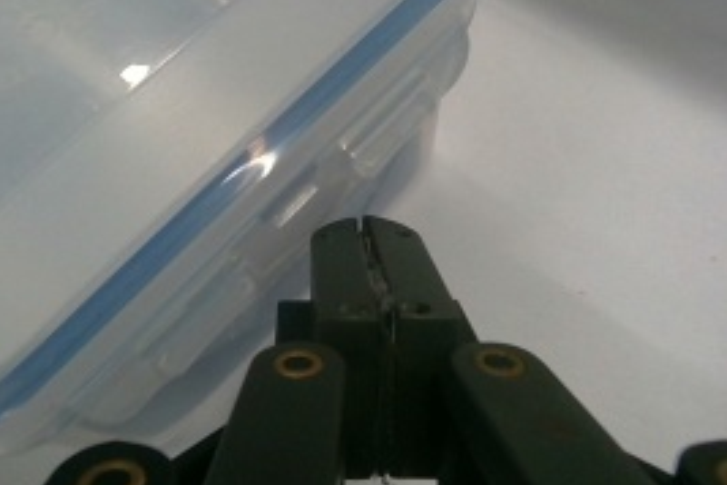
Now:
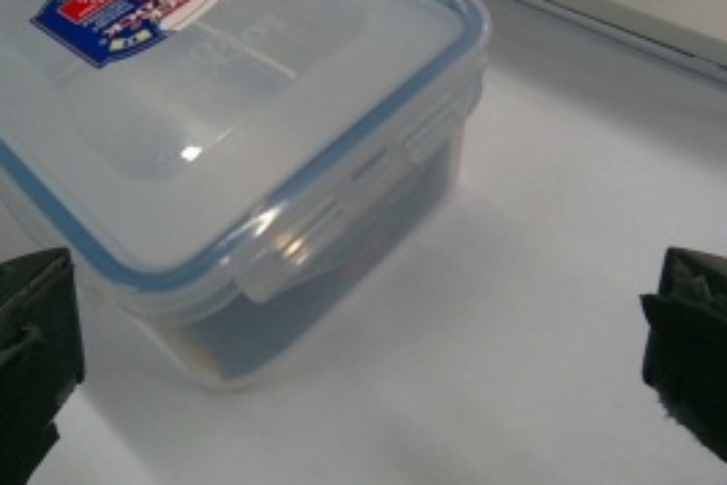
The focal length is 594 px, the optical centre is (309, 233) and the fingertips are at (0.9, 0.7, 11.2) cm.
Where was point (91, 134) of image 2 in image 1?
out of view
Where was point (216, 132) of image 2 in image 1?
[55, 144]
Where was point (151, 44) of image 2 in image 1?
out of view
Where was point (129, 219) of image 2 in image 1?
out of view
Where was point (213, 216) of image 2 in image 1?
[43, 293]
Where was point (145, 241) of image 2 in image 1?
out of view
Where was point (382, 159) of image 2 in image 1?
[310, 182]
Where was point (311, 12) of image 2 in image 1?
out of view
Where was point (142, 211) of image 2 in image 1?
out of view
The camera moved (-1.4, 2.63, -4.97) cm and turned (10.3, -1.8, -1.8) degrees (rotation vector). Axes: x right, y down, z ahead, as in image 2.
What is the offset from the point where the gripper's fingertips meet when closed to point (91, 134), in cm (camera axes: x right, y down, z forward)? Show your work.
Match in image 1: out of view, so can't triangulate
Depth by eye ≈ 14.9 cm
Right of the camera = (x − centre x) × depth / focal length = (91 − 309) × 14.9 / 594 = -5.5 cm
Down from the camera = (y − centre y) × depth / focal length = (134 − 233) × 14.9 / 594 = -2.5 cm
From the fingertips = (right, down, depth) − fingertips = (-5.5, -2.5, 14.9) − (0.9, 0.7, 11.2) = (-6.4, -3.2, 3.7) cm
Between the fingers? no
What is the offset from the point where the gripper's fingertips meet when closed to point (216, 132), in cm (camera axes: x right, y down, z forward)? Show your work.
Match in image 1: (55, 144)
Lens distortion: small
With the camera's turn undone = (55, 144) rotated by (-10.3, 1.8, 1.8) degrees = (81, 244)
Disparity in x = 81 − 216 = -135 px
Pixels from centre = 81 − 309 = -228 px
Depth = (focal length × move right − pixels from centre × move ahead) / disparity = (594 × (-1.4) − (-228) × (-4.97)) / (-135) = (-831.6 − 1133.16) / (-135) = -1964.76 / (-135) = 14.6 cm
Right of the camera = (x − centre x) × depth / focal length = (216 − 309) × 14.6 / 594 = -2.3 cm
Down from the camera = (y − centre y) × depth / focal length = (132 − 233) × 14.6 / 594 = -2.5 cm
From the fingertips = (right, down, depth) − fingertips = (-2.3, -2.5, 14.6) − (0.9, 0.7, 11.2) = (-3.2, -3.2, 3.4) cm
Between the fingers? no
